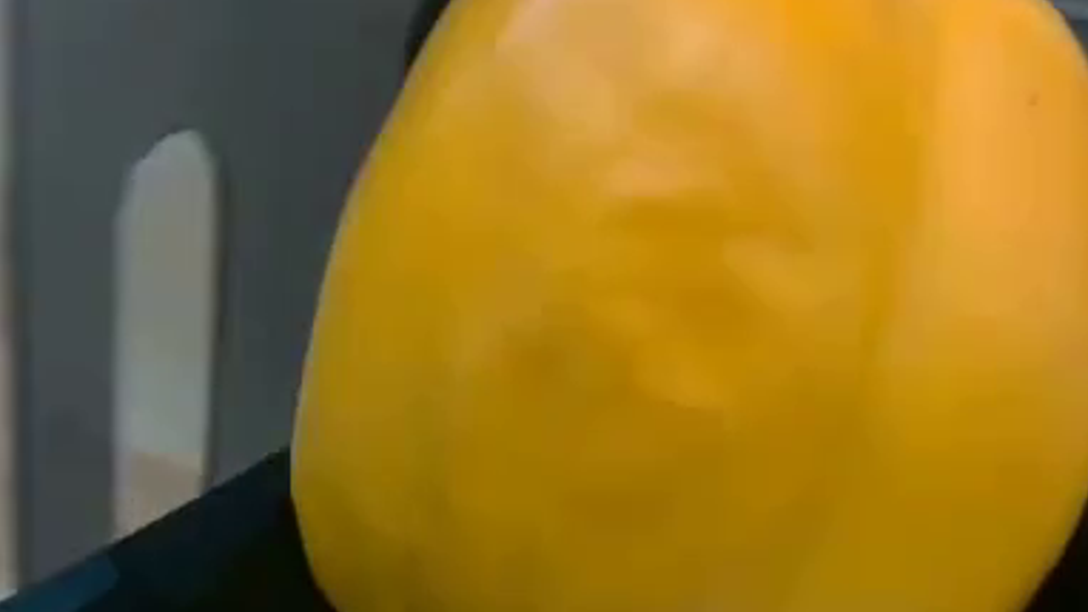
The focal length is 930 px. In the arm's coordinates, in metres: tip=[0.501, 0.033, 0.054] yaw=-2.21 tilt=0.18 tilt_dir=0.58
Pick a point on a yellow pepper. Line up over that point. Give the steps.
Yellow pepper: pixel (710, 380)
Going straight down, the gripper lands at: (673, 483)
Error right in the image ≈ 0.004 m
Error up in the image ≈ 0.024 m
Image right, in the arm's axes = (cos(yaw), sin(yaw)) = (cos(-2.21), sin(-2.21)) = (-0.597, -0.803)
Image up, in the arm's axes = (-sin(yaw), cos(yaw)) = (0.803, -0.597)
Move = error right · image right + error up · image up = 0.004 · (-0.597, -0.803) + 0.024 · (0.803, -0.597) = (0.017, -0.018) m
New position = tip + move = (0.501, 0.033) + (0.017, -0.018) = (0.518, 0.015) m
Length of the move = √(0.017² + (-0.018)²) = 0.025 m
Lined up before the move (within 0.02 m)? 0.025 ≥ 0.02, so no
